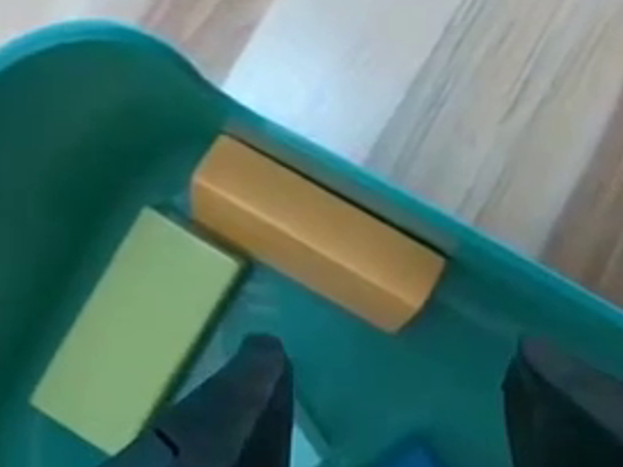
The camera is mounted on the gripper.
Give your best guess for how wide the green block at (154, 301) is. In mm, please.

30 millimetres

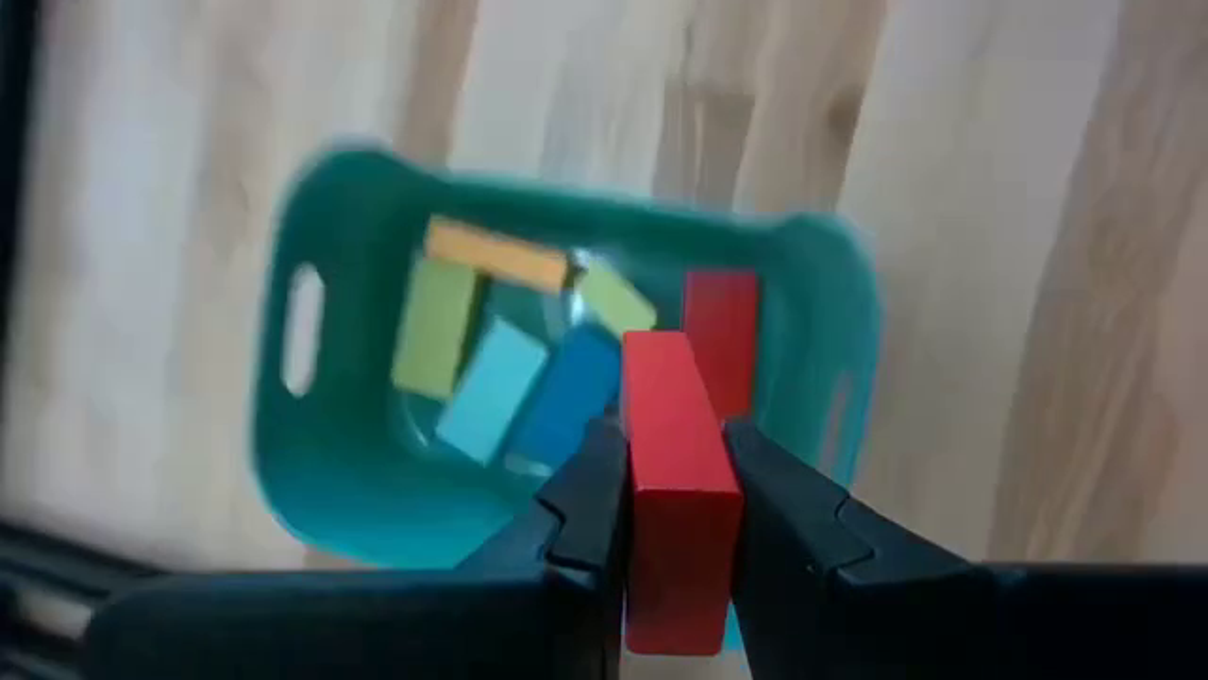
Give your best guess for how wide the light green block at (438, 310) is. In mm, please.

30 millimetres

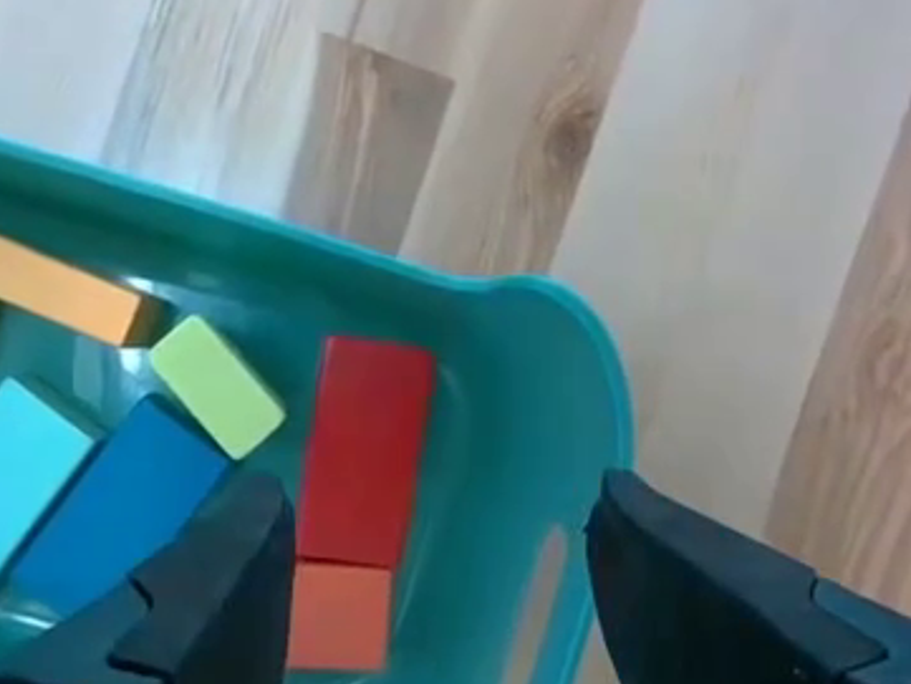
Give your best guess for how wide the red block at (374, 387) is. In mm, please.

29 millimetres

